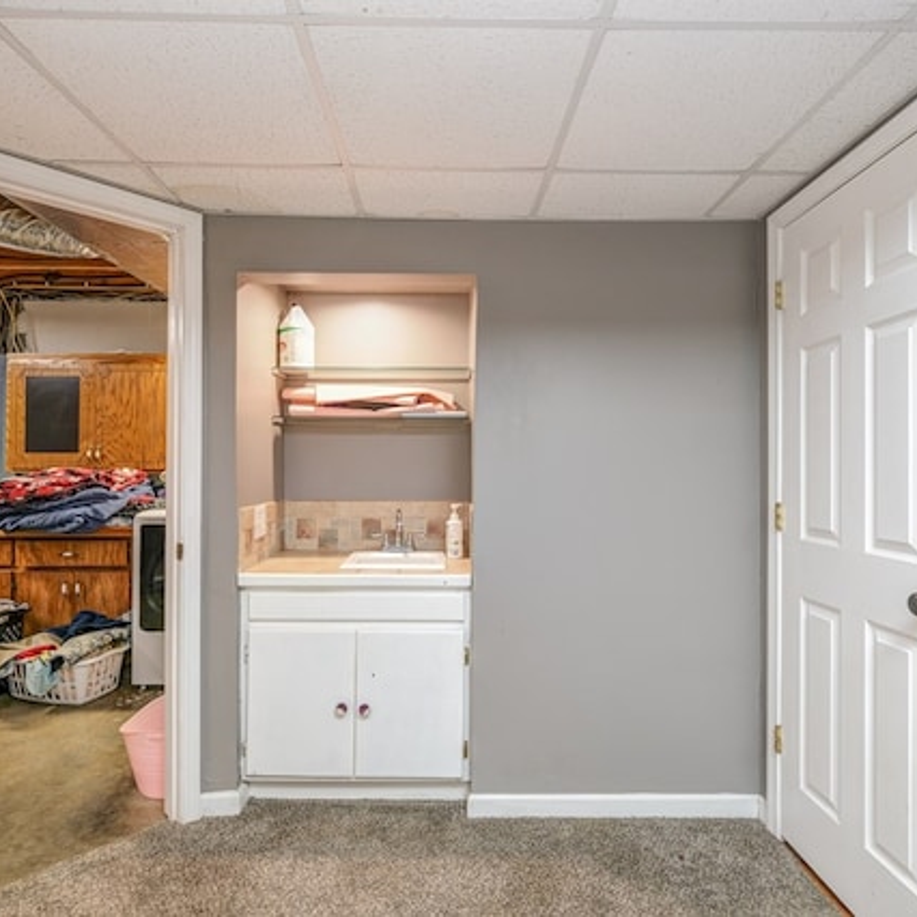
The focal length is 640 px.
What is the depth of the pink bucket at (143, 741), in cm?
245.5
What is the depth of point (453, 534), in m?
2.762
